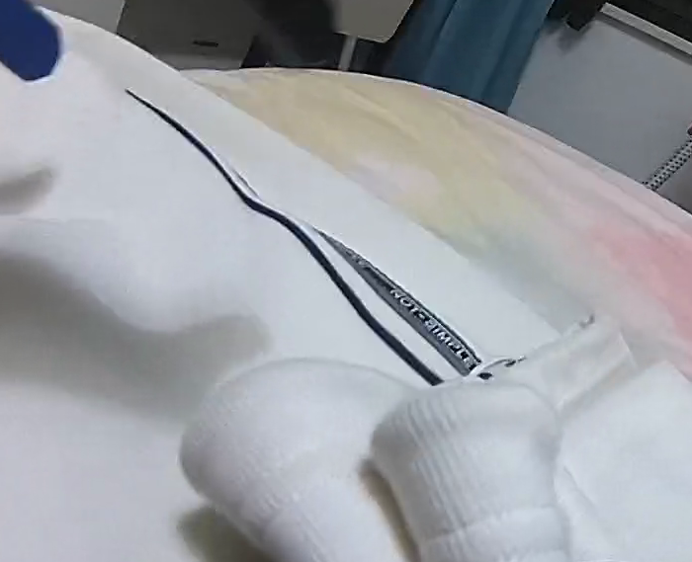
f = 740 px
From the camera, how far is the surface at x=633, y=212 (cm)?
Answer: The surface at x=633, y=212 lies at roughly 48.3 centimeters from the camera.
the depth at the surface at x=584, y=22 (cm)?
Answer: Along the camera's viewing axis, the surface at x=584, y=22 is 167.4 centimeters out.
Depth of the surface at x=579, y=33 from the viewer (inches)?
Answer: The surface at x=579, y=33 appears at a camera distance of 67.3 inches.
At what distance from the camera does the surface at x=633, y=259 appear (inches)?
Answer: Relative to the camera, the surface at x=633, y=259 sits at a depth of 16.3 inches.
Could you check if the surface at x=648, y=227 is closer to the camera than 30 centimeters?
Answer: no
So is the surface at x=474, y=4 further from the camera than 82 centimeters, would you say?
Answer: yes
